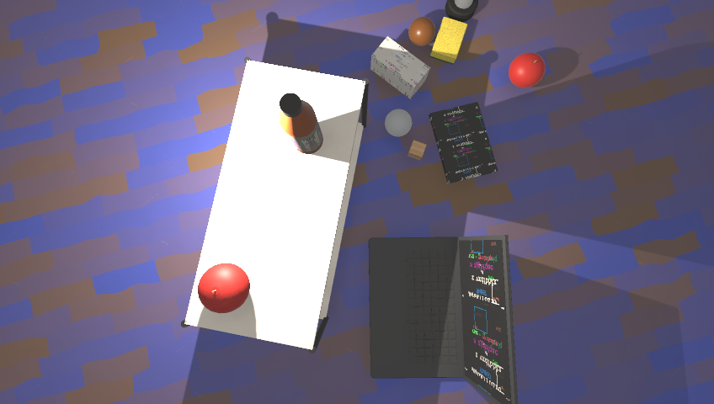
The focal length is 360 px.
Relative to the camera, pixel (471, 284) sits at a depth of 799 mm.
From the ball @ (422, 31) to pixel (460, 7) it is 133 mm.
The depth at the sponge @ (448, 40) is 905 mm.
